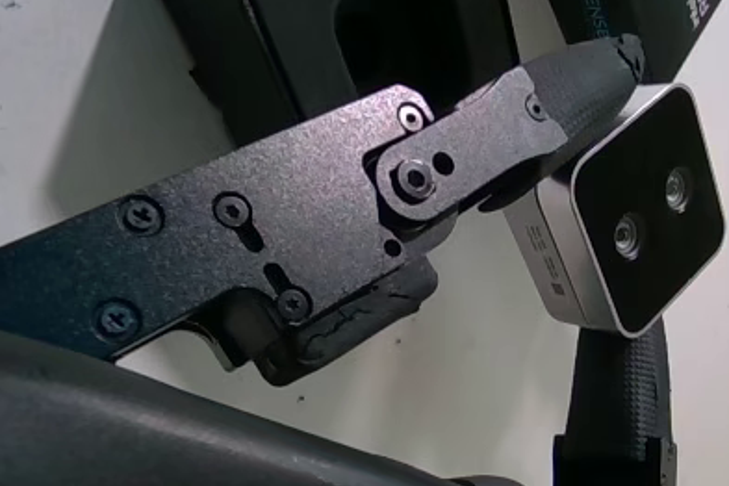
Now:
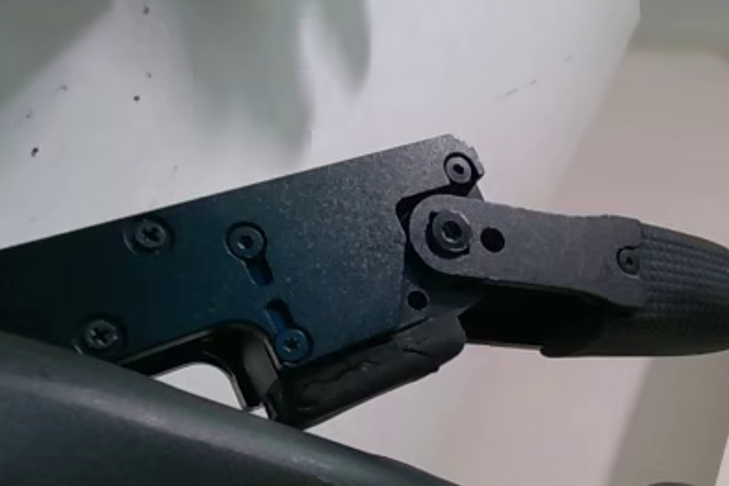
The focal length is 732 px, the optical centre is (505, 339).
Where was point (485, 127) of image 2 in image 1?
[705, 331]
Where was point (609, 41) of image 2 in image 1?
out of view
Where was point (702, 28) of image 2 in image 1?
out of view
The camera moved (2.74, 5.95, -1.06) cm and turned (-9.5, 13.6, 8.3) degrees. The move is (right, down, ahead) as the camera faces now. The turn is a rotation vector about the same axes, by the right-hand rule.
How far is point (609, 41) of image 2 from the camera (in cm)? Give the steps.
Same point in image 1: out of view, so can't triangulate
Depth: about 86.7 cm
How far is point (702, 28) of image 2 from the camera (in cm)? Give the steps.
Same point in image 1: out of view, so can't triangulate
Depth: about 135.4 cm
